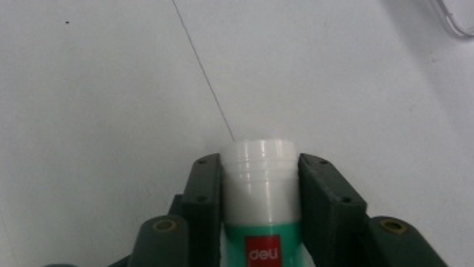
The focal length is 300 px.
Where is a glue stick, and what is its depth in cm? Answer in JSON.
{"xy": [260, 194], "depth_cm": 8.3}
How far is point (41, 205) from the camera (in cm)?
11.0
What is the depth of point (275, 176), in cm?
8.5
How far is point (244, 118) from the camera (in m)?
0.12
